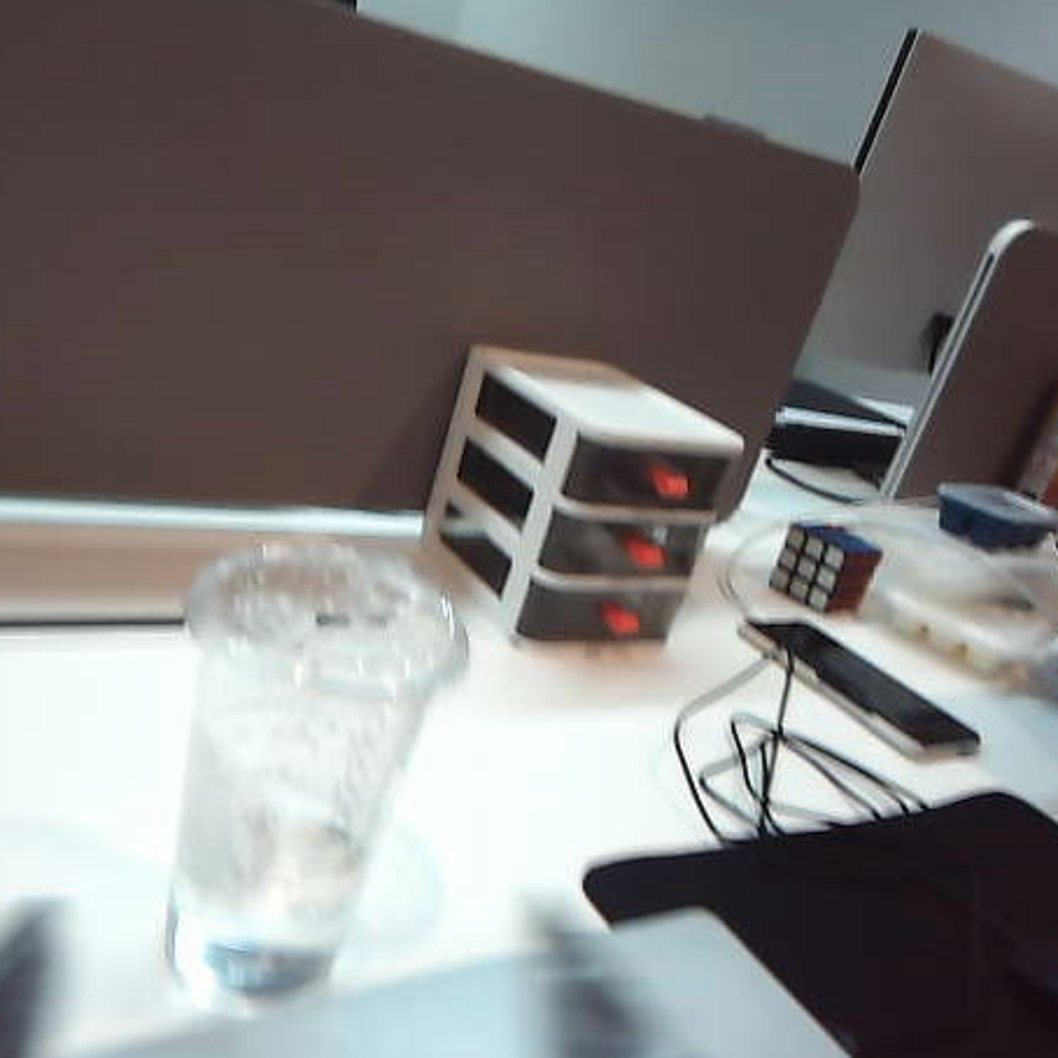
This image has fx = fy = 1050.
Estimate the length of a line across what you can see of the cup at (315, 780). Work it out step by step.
Real span ≈ 15.8 cm
Edge pixels: (300, 989), (334, 543)
Span in the image = sqrt((334 - 300)^2 + (989 - 543)^2) = 447 px
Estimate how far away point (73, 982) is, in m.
0.372
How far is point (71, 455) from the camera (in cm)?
66.8
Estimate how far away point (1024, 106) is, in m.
1.199
